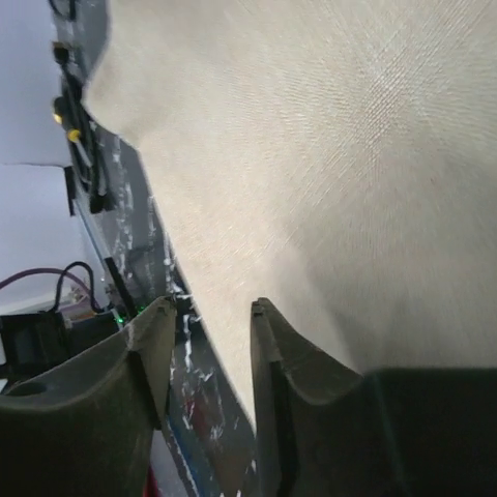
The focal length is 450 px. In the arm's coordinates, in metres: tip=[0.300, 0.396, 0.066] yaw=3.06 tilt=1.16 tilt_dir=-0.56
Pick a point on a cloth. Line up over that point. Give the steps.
Cloth: pixel (404, 150)
Where the gripper would land: (309, 279)
Offset right in the image ≈ 0.034 m
Offset up in the image ≈ 0.054 m
Image right, in the arm's axes = (cos(yaw), sin(yaw)) = (cos(3.06), sin(3.06)) = (-0.997, 0.082)
Image up, in the arm's axes = (-sin(yaw), cos(yaw)) = (-0.082, -0.997)
Move = offset right × image right + offset up × image up = 0.034 × (-0.997, 0.082) + 0.054 × (-0.082, -0.997) = (-0.038, -0.051) m
Target = tip + move = (0.300, 0.396) + (-0.038, -0.051) = (0.262, 0.345) m
Distance to move = √((-0.038)² + (-0.051)²) = 0.064 m
Already lined up (within 0.02 m)? 0.064 ≥ 0.02, so no
